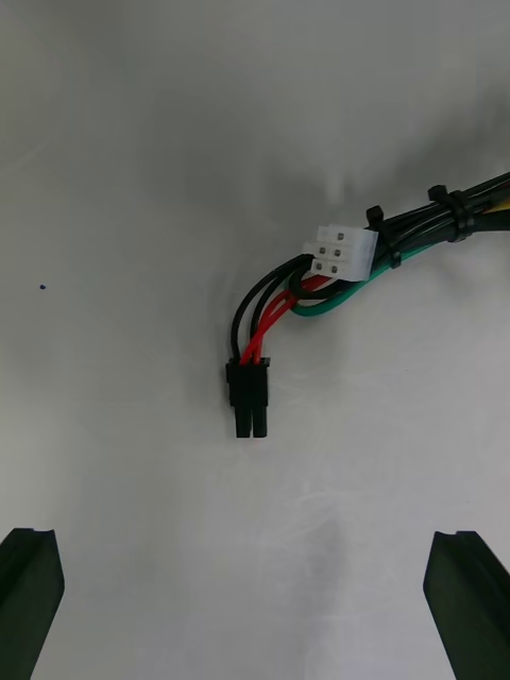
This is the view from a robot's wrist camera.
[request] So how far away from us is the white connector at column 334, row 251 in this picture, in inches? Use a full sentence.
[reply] The estimated depth of the white connector at column 334, row 251 from the camera is 4.2 inches.
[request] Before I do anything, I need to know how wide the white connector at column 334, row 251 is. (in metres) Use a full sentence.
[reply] To fit around the white connector at column 334, row 251, the fingers should spread 0.013 metres.
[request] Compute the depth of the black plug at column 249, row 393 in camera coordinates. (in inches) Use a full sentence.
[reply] In camera coordinates, the black plug at column 249, row 393 has a depth of 5.4 inches.
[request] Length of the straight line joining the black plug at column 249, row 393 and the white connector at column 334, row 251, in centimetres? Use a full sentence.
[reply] In the real scene, the black plug at column 249, row 393 and the white connector at column 334, row 251 are separated by 5.5 centimetres, point to point.
